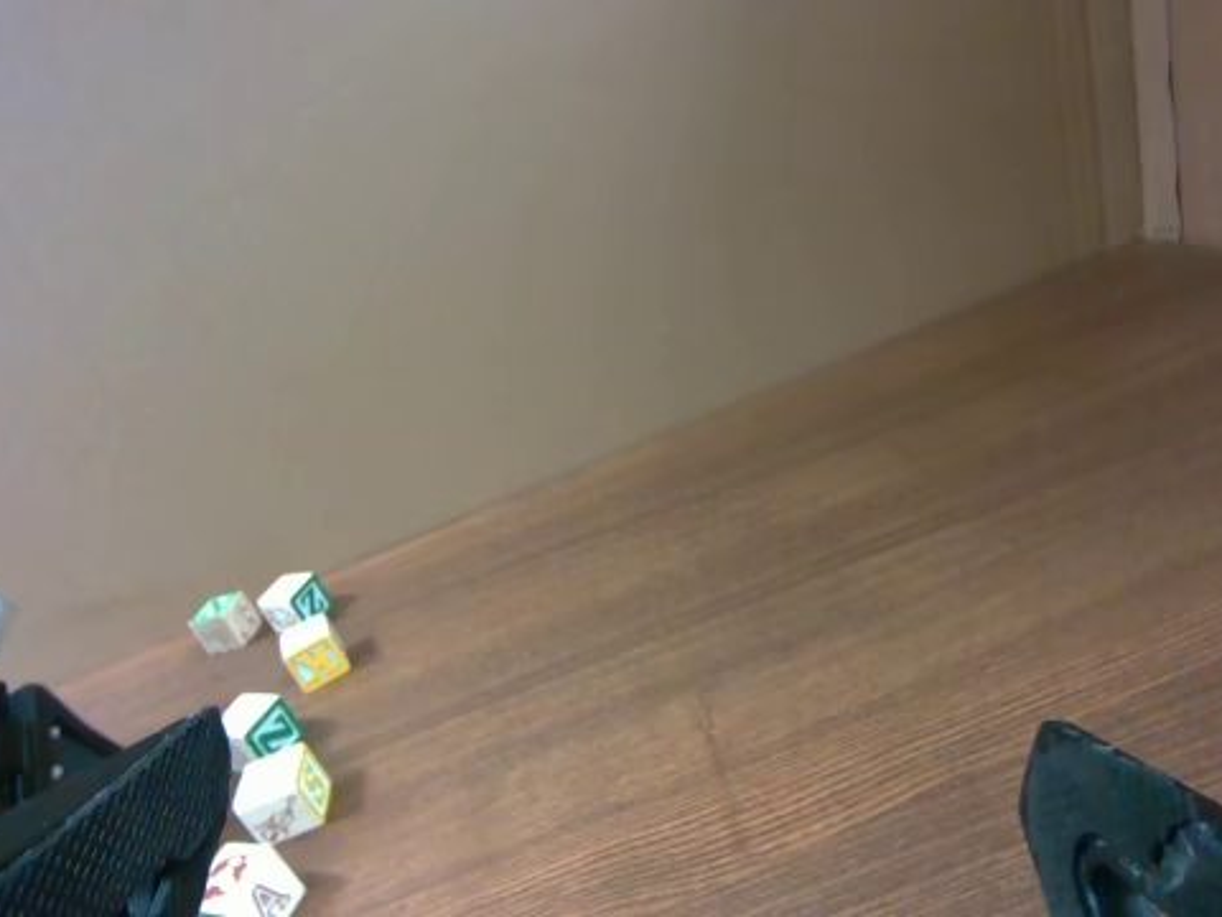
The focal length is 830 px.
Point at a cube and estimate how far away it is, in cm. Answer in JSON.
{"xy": [286, 788], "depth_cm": 37.2}
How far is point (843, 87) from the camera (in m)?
0.574
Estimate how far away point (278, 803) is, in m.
0.370
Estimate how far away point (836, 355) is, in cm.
64.7
